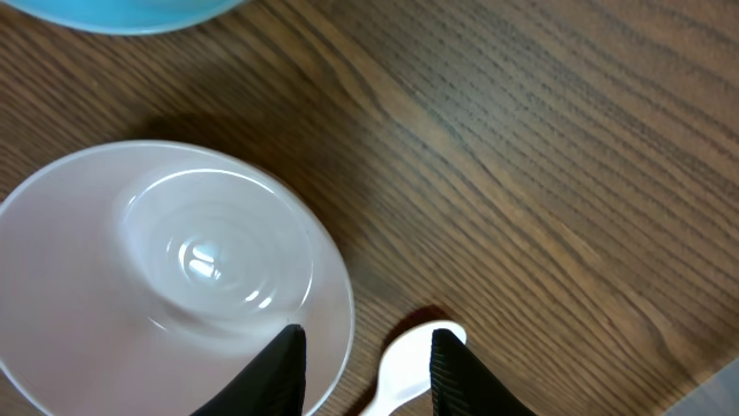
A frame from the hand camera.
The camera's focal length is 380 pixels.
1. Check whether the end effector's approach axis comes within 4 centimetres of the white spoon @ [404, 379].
No
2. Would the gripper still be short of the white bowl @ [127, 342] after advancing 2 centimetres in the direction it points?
Yes
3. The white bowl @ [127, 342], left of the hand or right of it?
Left for the white bowl @ [127, 342].
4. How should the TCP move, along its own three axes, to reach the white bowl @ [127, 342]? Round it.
It's 11 centimetres to the left, 5 centimetres down and 5 centimetres forward in the gripper's frame.
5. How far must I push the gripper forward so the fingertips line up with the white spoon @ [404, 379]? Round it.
The white spoon @ [404, 379]: 6 centimetres.
